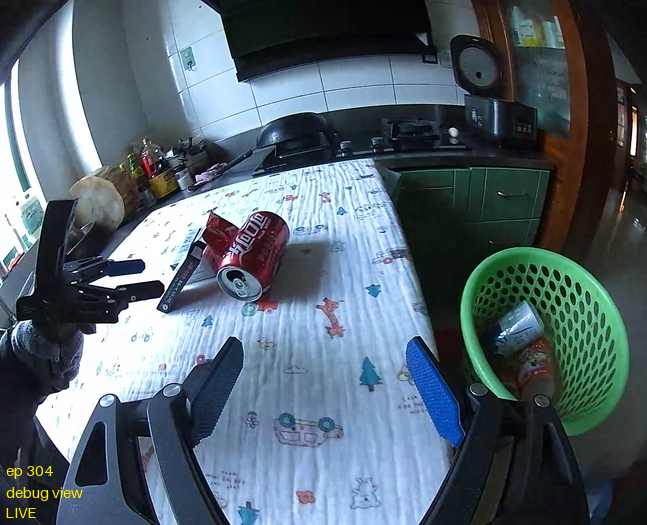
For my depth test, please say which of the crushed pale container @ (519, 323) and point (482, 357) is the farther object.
The crushed pale container @ (519, 323).
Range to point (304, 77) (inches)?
About 34.1 in.
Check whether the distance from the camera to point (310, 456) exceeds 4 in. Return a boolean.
True
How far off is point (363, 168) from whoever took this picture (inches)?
About 21.9 in.
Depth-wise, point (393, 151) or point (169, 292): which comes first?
Point (169, 292).
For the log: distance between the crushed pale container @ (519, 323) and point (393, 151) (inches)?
About 24.6 in.
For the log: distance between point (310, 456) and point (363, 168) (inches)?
About 22.7 in.
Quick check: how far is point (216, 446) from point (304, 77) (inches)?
About 49.8 in.
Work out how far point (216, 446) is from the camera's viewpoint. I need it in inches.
About 6.2 in.
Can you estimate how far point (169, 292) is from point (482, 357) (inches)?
About 14.3 in.
